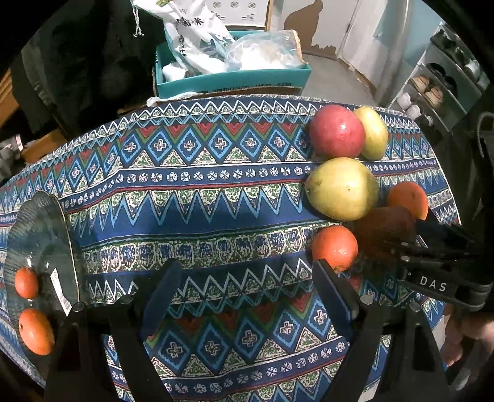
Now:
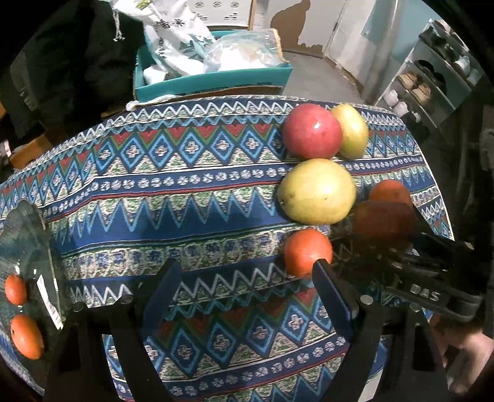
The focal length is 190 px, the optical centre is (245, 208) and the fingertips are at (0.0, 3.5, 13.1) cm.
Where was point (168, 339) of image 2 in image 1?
[195, 334]
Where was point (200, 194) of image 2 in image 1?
[230, 190]
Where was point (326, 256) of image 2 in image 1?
[353, 251]
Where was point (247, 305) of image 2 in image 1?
[276, 300]
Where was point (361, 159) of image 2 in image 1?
[380, 160]
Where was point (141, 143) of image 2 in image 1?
[168, 137]
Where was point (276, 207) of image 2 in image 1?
[304, 204]
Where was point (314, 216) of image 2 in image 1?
[342, 213]
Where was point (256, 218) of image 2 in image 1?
[285, 214]
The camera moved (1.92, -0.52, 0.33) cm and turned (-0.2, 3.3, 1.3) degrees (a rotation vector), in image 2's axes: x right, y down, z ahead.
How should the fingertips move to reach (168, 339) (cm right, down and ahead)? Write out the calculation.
In image 1: (195, 334)
Lens distortion: too large to triangulate
Estimated depth ≈ 12.5 cm
Right of the camera ≈ -6.7 cm
Down from the camera ≈ 11.2 cm
From the fingertips = (right, down, depth) - fingertips = (-6.7, 11.2, 12.5) - (0.0, 3.5, 13.1) = (-6.7, 7.7, -0.6) cm
Would the fingertips close on that exact spot? no
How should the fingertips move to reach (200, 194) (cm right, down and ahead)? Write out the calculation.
In image 1: (230, 190)
Lens distortion: small
Without the rotation = (230, 190) rotated by (0.2, -3.3, -1.3) degrees = (219, 190)
Disparity in x = 219 - 200 = 19 px
Pixels from centre = 219 - 245 = -26 px
Depth = (focal length * move right - pixels from centre * move ahead) / disparity = (190 * 1.92 - (-26) * 0.33) / 19 = (364.8 - (-8.58)) / 19 = 373.38 / 19 = 19.7 cm
Right of the camera = (x - centre x) * depth / focal length = (200 - 245) * 19.7 / 190 = -4.7 cm
Down from the camera = (y - centre y) * depth / focal length = (194 - 208) * 19.7 / 190 = -1.5 cm
From the fingertips = (right, down, depth) - fingertips = (-4.7, -1.5, 19.7) - (0.0, 3.5, 13.1) = (-4.7, -5.0, 6.6) cm
Would the fingertips close on that exact spot? no
